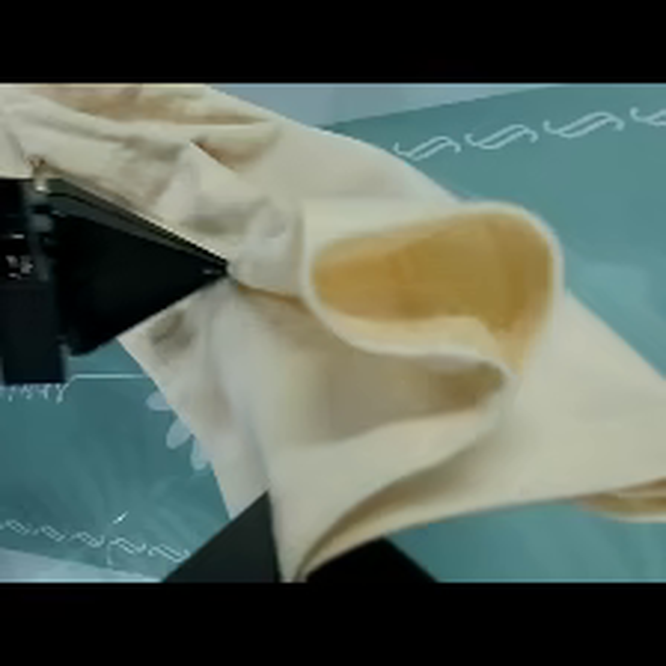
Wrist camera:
Q1. What's the z-distance of pixel [69, 515] from the camera (cm)? Answer in JSON.
A1. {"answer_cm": 48.0}

Q2. I'd like to know which is nearer the camera: pixel [640, 310] or pixel [25, 417]. Answer in JSON.
A2. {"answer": "pixel [640, 310]"}

Q3. Check the photo: how much farther is pixel [173, 498] than pixel [622, 188] (cm)? Answer in JSON.
A3. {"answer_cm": 13.0}

Q4. What is the distance between the camera and pixel [203, 468] (cm)? Answer in JSON.
A4. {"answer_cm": 41.8}

Q5. the depth at pixel [99, 385] (cm)? Answer in JSON.
A5. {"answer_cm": 44.8}

Q6. How far apart are pixel [69, 515] and pixel [25, 417] in real space, point to point (cm)? Answer in JSON.
A6. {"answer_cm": 7.7}

